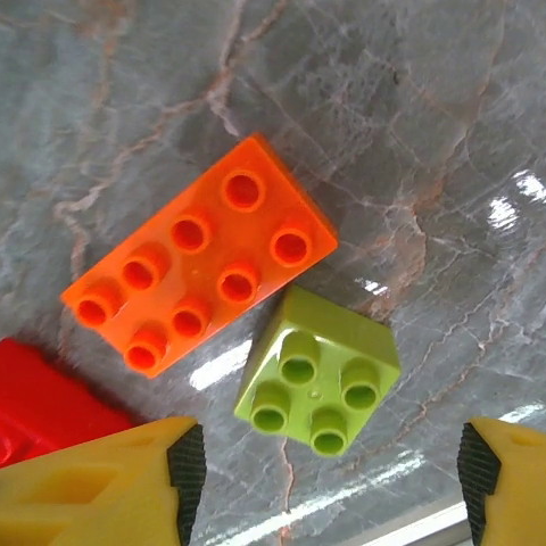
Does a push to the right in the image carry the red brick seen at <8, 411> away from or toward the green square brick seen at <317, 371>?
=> toward
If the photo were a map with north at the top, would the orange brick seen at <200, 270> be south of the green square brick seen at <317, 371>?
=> no
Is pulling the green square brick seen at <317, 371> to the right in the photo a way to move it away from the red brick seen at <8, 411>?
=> yes
